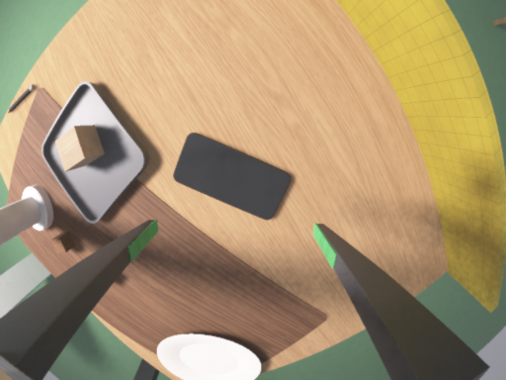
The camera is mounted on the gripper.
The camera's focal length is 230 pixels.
I'd like the distance from the camera to the cube at (79,146). Report lengths in inches. Just the number.

9.6

how much do we translate the arm in the plane at right angles to the fingers to target the phone at (230,176)
Report lengths in inches.

left 0.6; up 0.1

Across and up/down, how far is the cube at (79,146) from where the TCP is pointing (inches)?

left 8.6; up 2.2

Which way is the plate at (208,358) from the hand, and how far along each of the hand's axes (inches)?

left 3.3; down 15.5; forward 6.6

How far must the end effector move forward until its tips are level with the phone at (230,176) (inches)? Just the number.

6.3

